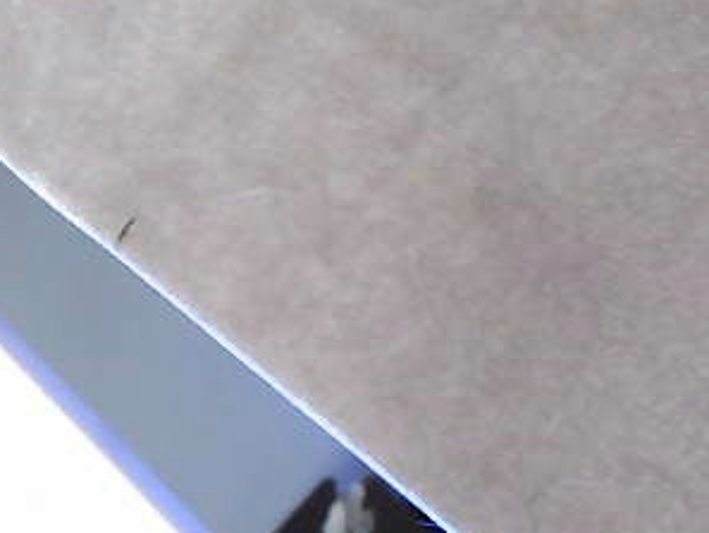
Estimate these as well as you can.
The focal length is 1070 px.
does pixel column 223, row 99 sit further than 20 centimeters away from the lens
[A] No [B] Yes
B
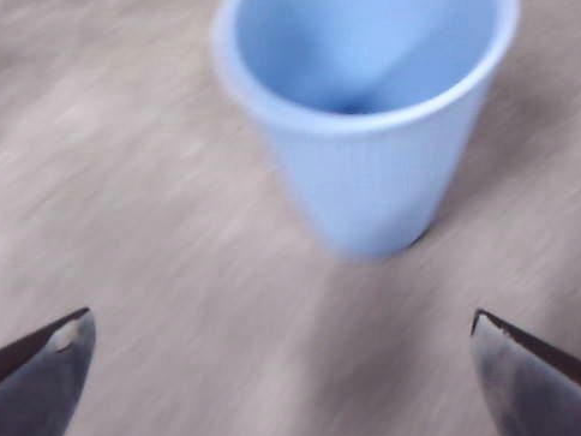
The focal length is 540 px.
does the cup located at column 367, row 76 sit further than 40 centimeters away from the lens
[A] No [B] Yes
A
